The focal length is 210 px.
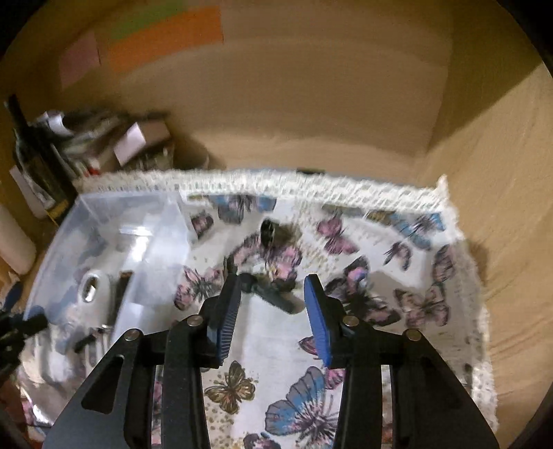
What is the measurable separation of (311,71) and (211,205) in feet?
0.728

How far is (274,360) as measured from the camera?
156 mm

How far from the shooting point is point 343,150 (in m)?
0.303

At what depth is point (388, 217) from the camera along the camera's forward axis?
0.803 ft

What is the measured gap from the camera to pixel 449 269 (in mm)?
189

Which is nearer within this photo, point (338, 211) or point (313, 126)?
point (338, 211)

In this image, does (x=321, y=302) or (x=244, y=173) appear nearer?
(x=321, y=302)

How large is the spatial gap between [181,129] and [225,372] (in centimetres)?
34.8

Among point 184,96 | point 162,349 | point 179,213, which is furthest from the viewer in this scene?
point 184,96

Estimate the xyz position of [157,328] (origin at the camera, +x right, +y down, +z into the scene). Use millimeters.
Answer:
(-102, 89, 158)

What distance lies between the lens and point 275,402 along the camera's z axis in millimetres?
132

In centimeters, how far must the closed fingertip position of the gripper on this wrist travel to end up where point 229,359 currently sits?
8.9

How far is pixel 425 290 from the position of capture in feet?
0.594

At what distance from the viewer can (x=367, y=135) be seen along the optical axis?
0.276 meters

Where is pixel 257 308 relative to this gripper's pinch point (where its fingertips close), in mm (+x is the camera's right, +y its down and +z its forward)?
(-14, 37, 59)

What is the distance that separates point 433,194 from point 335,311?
263 millimetres

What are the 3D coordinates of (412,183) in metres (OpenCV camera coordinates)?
(0.250, -0.081, 0.310)

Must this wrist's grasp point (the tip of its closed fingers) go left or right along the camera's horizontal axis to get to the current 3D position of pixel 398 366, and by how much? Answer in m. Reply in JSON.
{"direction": "right", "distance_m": 0.046}

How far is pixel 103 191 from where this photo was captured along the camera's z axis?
0.894 feet

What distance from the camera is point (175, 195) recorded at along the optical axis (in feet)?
0.594

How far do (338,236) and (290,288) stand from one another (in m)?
0.083

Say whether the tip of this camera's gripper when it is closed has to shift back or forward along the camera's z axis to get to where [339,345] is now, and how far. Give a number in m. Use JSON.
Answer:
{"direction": "back", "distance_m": 0.062}

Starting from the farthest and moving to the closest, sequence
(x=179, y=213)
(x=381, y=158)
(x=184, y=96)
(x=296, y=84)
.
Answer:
(x=381, y=158)
(x=184, y=96)
(x=296, y=84)
(x=179, y=213)

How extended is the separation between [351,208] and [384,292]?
0.115m

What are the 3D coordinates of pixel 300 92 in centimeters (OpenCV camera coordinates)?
(4.0, -18.6, 24.6)

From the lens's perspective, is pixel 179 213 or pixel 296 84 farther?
pixel 296 84

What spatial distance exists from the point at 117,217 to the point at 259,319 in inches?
8.19
